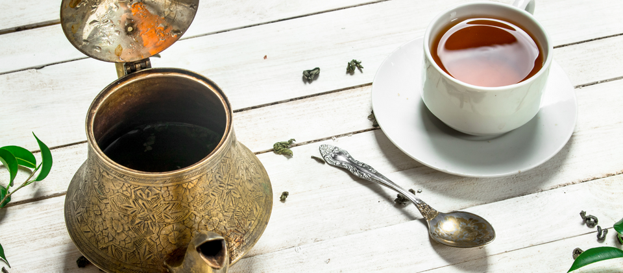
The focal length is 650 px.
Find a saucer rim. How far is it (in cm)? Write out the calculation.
Pixel: (479, 174)
Edge pixels: (370, 100), (565, 144)
Span in pixels = √((565 − 370)² + (144 − 100)²) = 200 px
Real span ≈ 13.9 cm
Distance = focal length × real span ÷ span in pixels = 650 × 13.9 ÷ 200 = 45.2 cm
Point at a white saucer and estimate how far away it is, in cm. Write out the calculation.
Pixel: (457, 144)
Edge pixels: (372, 104), (566, 141)
Span in pixels = √((566 − 372)² + (141 − 104)²) = 197 px
Real span ≈ 14.3 cm
Distance = focal length × real span ÷ span in pixels = 650 × 14.3 ÷ 197 = 47.2 cm
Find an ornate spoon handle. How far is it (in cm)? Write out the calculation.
Pixel: (371, 175)
Edge pixels: (320, 146), (436, 214)
Span in pixels = √((436 − 320)² + (214 − 146)²) = 134 px
Real span ≈ 9.8 cm
Distance = focal length × real span ÷ span in pixels = 650 × 9.8 ÷ 134 = 47.5 cm
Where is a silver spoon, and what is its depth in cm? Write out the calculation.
Pixel: (435, 219)
Edge pixels: (320, 146), (486, 244)
Span in pixels = √((486 − 320)² + (244 − 146)²) = 193 px
Real span ≈ 13.3 cm
Distance = focal length × real span ÷ span in pixels = 650 × 13.3 ÷ 193 = 44.8 cm
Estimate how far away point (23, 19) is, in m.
0.556
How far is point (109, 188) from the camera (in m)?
0.367
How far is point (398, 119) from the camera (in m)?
0.478
